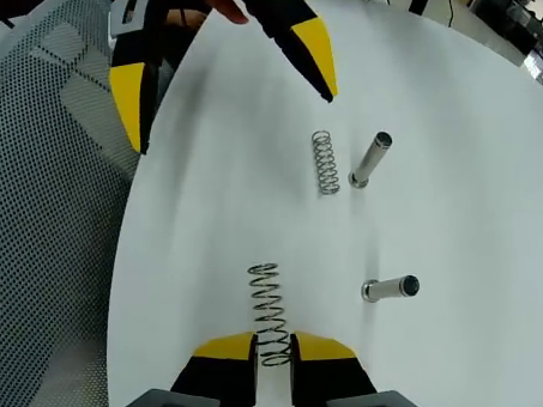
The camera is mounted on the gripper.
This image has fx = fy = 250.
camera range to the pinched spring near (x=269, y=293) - 16.6 cm
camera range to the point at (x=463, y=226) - 18.4 cm
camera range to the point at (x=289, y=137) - 21.5 cm
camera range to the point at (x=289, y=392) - 13.8 cm
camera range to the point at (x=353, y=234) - 18.2 cm
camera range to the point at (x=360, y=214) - 18.8 cm
